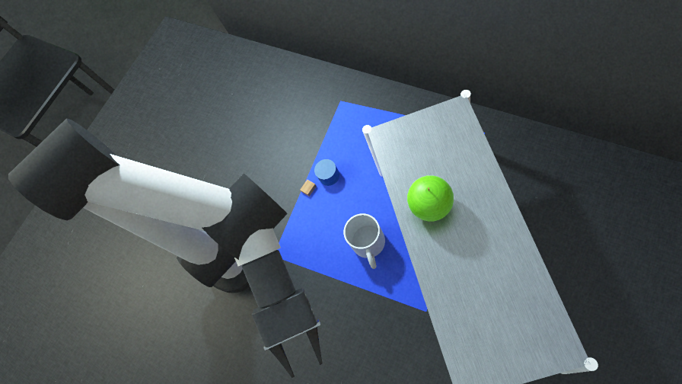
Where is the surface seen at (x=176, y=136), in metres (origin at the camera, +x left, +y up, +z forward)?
(0.454, 0.152, 1.298)

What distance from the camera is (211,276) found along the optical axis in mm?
966

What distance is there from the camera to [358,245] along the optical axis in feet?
3.46

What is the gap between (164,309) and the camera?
1111mm

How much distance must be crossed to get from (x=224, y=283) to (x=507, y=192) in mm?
639

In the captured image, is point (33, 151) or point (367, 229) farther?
point (367, 229)

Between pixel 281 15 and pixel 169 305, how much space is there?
94.0 centimetres

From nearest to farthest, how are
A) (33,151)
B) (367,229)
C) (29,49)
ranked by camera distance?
(33,151) → (367,229) → (29,49)

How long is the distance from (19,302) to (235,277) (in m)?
0.62

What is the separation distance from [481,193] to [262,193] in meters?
0.38

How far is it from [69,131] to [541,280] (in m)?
0.72

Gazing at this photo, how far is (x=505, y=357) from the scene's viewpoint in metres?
0.71

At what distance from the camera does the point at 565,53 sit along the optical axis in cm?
107.8

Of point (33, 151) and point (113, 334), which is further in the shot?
point (113, 334)

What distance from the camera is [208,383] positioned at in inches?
40.19

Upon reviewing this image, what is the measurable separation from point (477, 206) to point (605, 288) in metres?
0.33

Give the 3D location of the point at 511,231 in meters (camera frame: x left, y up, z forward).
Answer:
(-0.283, -0.065, 0.783)

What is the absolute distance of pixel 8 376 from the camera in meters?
1.14

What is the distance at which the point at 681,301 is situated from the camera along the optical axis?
872 mm

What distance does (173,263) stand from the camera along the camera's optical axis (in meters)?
1.15

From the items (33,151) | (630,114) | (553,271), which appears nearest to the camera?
(33,151)

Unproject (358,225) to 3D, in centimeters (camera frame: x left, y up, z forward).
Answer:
(-4.0, -7.4, 105.0)
